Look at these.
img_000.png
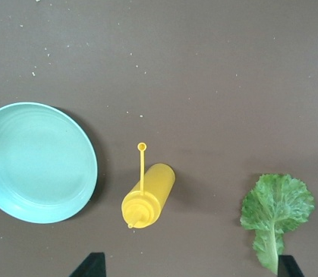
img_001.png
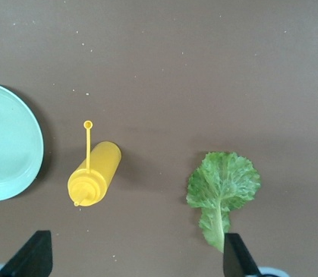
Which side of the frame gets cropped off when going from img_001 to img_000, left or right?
right
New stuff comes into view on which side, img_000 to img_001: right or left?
right
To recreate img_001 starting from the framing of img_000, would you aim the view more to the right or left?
right
